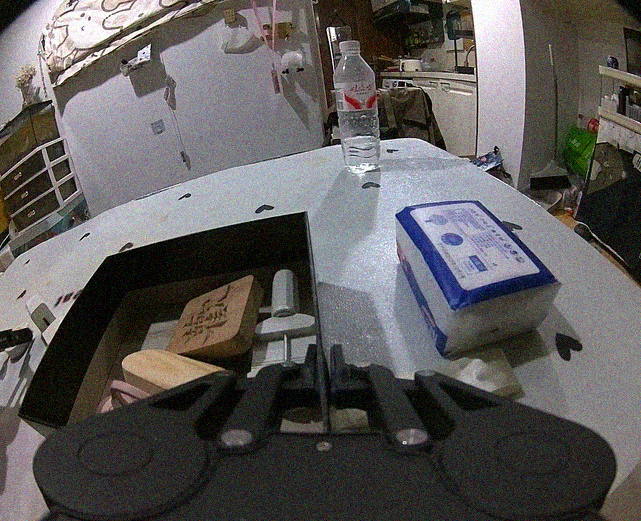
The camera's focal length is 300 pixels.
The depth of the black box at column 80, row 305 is 178 mm.
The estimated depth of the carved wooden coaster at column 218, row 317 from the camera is 197 mm.
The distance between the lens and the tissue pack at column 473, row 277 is 162 mm.
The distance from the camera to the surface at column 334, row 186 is 428 mm.
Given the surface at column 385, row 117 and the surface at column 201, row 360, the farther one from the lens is the surface at column 385, row 117.
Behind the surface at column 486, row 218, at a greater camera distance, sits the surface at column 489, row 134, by 1241 mm.
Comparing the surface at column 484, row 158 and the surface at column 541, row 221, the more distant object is the surface at column 484, row 158.
